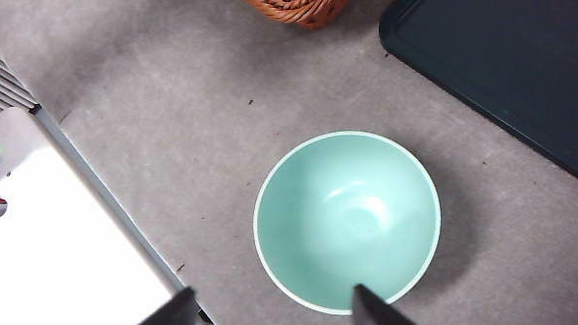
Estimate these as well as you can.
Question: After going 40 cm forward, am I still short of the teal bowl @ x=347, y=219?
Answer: no

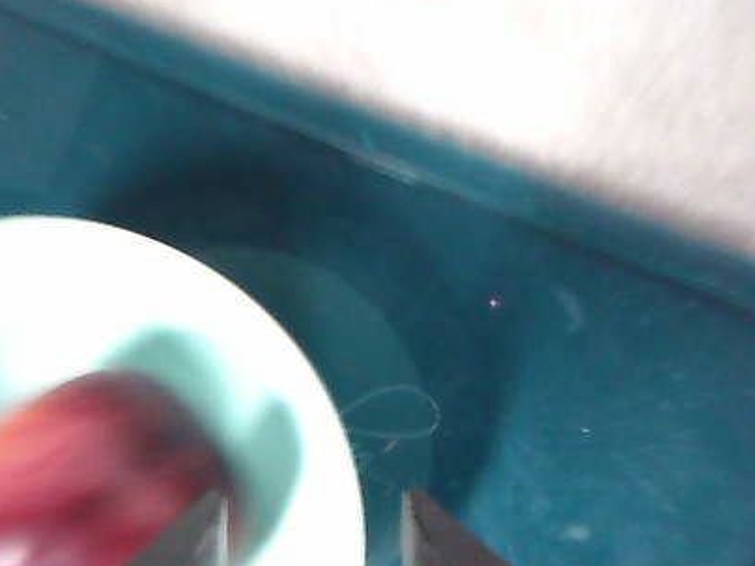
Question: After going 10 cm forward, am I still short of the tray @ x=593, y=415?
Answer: no

